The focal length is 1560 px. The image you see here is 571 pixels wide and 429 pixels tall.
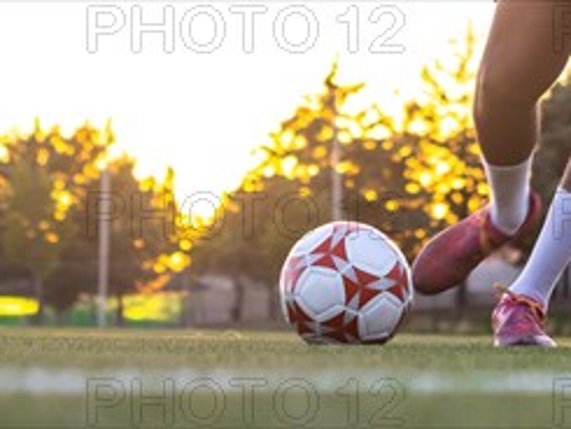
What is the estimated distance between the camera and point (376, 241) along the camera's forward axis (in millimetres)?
5710

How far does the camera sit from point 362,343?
5476 millimetres

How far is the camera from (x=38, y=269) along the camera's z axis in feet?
150

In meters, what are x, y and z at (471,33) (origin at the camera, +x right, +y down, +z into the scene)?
(4.48, -4.34, 37.45)

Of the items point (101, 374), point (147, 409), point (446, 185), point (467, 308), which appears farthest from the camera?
point (467, 308)

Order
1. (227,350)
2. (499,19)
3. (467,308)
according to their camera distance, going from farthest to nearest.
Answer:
1. (467,308)
2. (499,19)
3. (227,350)

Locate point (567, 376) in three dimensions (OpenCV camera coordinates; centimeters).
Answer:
(48, 27, 262)

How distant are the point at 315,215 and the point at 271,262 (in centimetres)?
763

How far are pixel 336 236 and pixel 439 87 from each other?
32.4m

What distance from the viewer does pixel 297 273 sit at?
563 cm

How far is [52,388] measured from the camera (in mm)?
2010

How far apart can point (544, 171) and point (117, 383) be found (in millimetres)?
32269

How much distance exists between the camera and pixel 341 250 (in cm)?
559

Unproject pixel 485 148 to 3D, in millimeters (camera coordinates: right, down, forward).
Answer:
(684, -227, 5316)

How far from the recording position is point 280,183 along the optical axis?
128 feet

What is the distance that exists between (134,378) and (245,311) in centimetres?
5323

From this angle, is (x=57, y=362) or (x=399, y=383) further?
(x=57, y=362)

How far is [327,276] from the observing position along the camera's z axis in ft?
18.0

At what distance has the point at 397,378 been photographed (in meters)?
2.27

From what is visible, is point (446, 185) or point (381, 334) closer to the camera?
point (381, 334)

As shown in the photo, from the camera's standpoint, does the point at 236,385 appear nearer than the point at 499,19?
Yes

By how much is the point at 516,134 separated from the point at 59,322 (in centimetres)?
4676

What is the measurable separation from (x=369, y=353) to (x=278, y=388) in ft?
6.86
